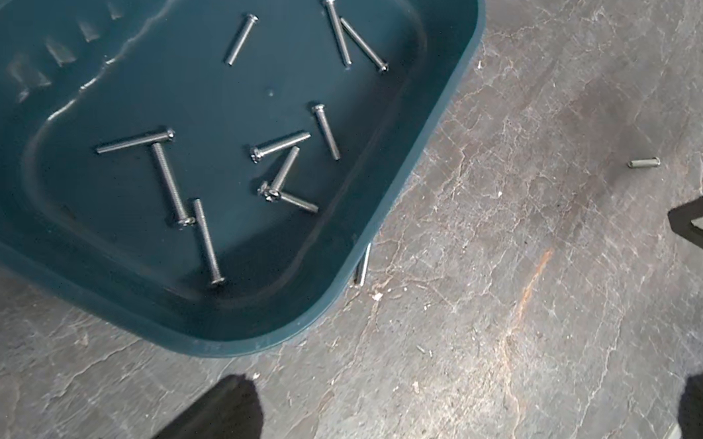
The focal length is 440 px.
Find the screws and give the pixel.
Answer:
[134, 142]

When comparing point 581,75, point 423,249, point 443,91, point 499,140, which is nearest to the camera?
point 443,91

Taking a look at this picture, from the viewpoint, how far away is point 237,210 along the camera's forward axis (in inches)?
10.29

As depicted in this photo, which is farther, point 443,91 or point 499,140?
point 499,140

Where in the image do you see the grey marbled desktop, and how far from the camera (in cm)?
[510, 387], 29.1 cm

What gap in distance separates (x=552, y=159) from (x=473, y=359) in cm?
15.4

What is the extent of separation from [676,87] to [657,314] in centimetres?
21.8

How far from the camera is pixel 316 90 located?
28.0cm

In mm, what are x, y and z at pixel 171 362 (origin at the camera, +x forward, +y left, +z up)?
(251, 80, -61)

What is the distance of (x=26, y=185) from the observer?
239 mm

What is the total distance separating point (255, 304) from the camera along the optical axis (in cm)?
25.4

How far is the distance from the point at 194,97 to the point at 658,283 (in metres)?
0.37

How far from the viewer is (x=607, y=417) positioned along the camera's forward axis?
1.003 ft

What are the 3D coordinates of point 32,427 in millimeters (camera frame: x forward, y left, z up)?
(237, 126, -77)

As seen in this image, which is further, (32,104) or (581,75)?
(581,75)

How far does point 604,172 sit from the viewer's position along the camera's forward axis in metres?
0.34

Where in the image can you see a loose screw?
[361, 265]

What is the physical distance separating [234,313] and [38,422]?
8.0 cm

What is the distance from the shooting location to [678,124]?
37.0 cm

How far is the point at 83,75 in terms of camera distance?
0.813ft
